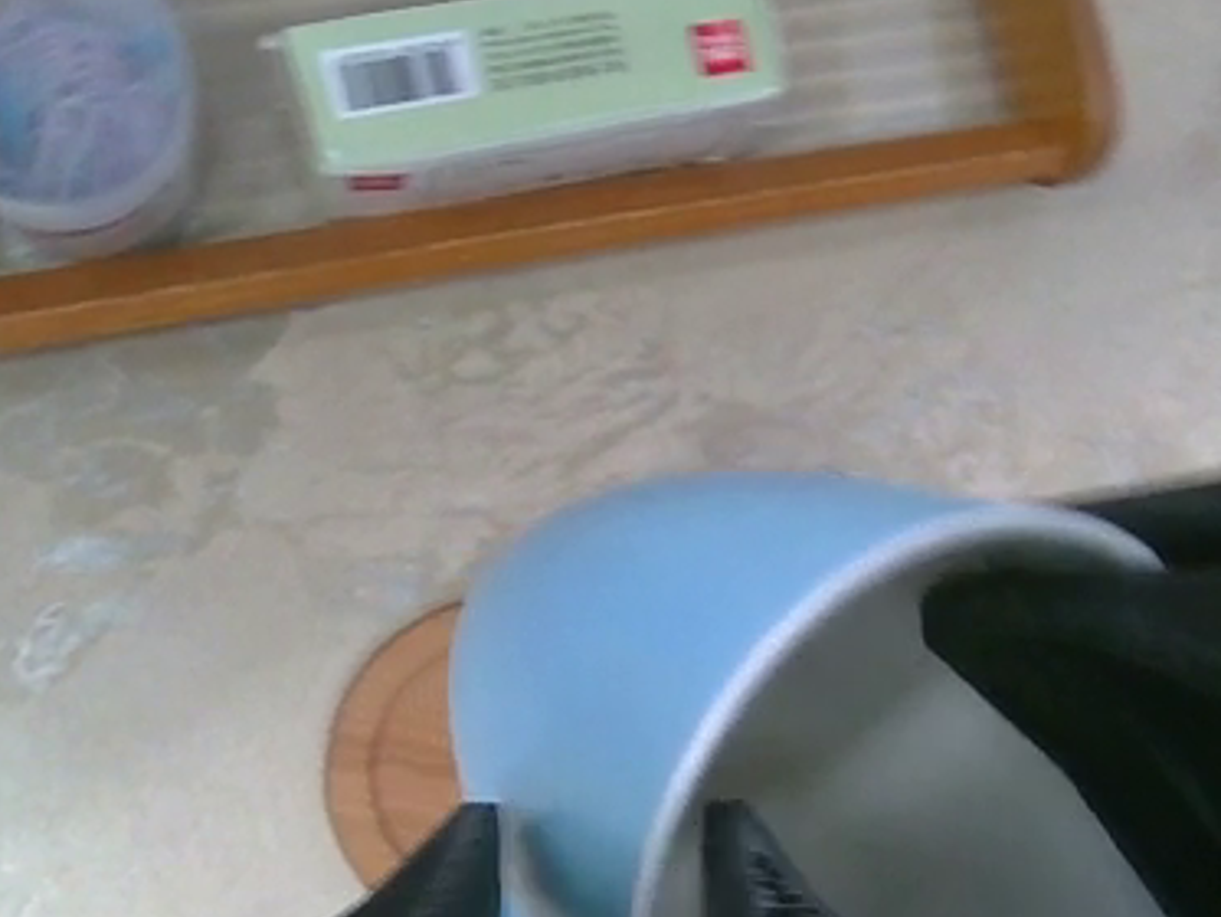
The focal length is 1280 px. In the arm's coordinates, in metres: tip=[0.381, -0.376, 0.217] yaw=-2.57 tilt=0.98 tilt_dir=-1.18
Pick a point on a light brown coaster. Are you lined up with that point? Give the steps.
Light brown coaster: pixel (391, 790)
Spot straight below the gripper: (603, 827)
Offset right in the image ≈ -0.012 m
Offset up in the image ≈ 0.001 m
Image right, in the arm's axes = (cos(yaw), sin(yaw)) = (cos(-2.57), sin(-2.57)) = (-0.841, -0.541)
Image up, in the arm's axes = (-sin(yaw), cos(yaw)) = (0.541, -0.841)
Move = offset right × image right + offset up × image up = -0.012 × (-0.841, -0.541) + 0.001 × (0.541, -0.841) = (0.011, 0.006) m
Goal = tip + move = (0.381, -0.376) + (0.011, 0.006) = (0.392, -0.370) m
Distance to move = √(0.011² + 0.006²) = 0.013 m
Lined up (within 0.02 m)? 0.013 < 0.02, so yes
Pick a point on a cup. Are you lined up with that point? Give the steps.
Cup: pixel (692, 643)
Spot straight below the gripper: (603, 827)
Offset right in the image ≈ 0.006 m
Offset up in the image ≈ 0.020 m
Image right, in the arm's axes = (cos(yaw), sin(yaw)) = (cos(-2.57), sin(-2.57)) = (-0.841, -0.541)
Image up, in the arm's axes = (-sin(yaw), cos(yaw)) = (0.541, -0.841)
Move = offset right × image right + offset up × image up = 0.006 × (-0.841, -0.541) + 0.020 × (0.541, -0.841) = (0.006, -0.020) m
Goal = tip + move = (0.381, -0.376) + (0.006, -0.020) = (0.387, -0.396) m
Distance to move = √(0.006² + (-0.020)²) = 0.021 m
Lined up (within 0.02 m)? 0.021 ≥ 0.02, so no
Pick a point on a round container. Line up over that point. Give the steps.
Round container: pixel (37, 63)
Spot straight below the gripper: (603, 827)
Offset right in the image ≈ -0.097 m
Offset up in the image ≈ 0.161 m
Image right, in the arm's axes = (cos(yaw), sin(yaw)) = (cos(-2.57), sin(-2.57)) = (-0.841, -0.541)
Image up, in the arm's axes = (-sin(yaw), cos(yaw)) = (0.541, -0.841)
Move = offset right × image right + offset up × image up = -0.097 × (-0.841, -0.541) + 0.161 × (0.541, -0.841) = (0.169, -0.083) m
Goal = tip + move = (0.381, -0.376) + (0.169, -0.083) = (0.550, -0.459) m
Distance to move = √(0.169² + (-0.083)²) = 0.188 m
Already lined up (within 0.02 m)? 0.188 ≥ 0.02, so no
